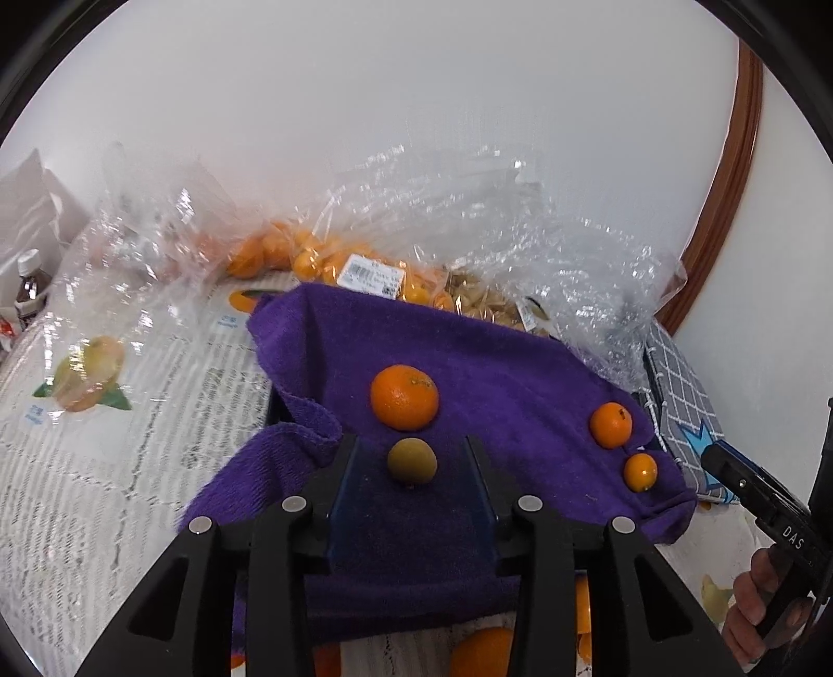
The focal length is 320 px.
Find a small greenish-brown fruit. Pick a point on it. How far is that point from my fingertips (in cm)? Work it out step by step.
Where the fingertips would meet: pixel (410, 445), depth ≈ 13.1 cm
Small greenish-brown fruit: pixel (412, 462), depth ≈ 15.9 cm
Forward = object depth - fingertip depth = 15.9 - 13.1 = 2.8 cm
Right of the fingertips ≈ 0.1 cm
Down from the fingertips ≈ 1.7 cm
Distance = √(forward² + right² + down²) = √(2.8² + 0.1² + 1.7²) = 3.3 cm
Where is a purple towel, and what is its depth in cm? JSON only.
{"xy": [500, 375], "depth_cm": 27.8}
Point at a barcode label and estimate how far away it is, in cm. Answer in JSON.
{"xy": [371, 275], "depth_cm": 29.8}
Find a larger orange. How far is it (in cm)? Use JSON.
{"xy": [405, 397], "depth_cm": 17.9}
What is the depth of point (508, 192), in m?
0.348
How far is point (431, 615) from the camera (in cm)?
9.9
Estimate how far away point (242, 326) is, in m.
0.219
